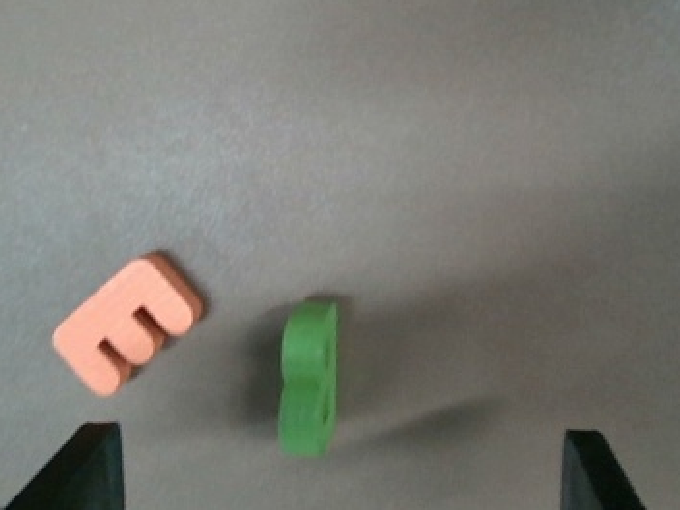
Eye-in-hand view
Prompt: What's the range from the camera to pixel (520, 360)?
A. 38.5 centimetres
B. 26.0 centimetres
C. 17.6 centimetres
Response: C

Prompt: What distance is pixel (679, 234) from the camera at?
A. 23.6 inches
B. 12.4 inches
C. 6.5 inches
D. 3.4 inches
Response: C

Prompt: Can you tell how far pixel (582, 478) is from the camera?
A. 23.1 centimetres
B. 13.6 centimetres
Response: B

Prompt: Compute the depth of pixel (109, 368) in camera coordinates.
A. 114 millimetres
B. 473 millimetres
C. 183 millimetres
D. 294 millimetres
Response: C

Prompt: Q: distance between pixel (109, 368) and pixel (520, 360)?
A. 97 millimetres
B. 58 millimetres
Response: A

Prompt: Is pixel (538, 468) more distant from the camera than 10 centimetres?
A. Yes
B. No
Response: A

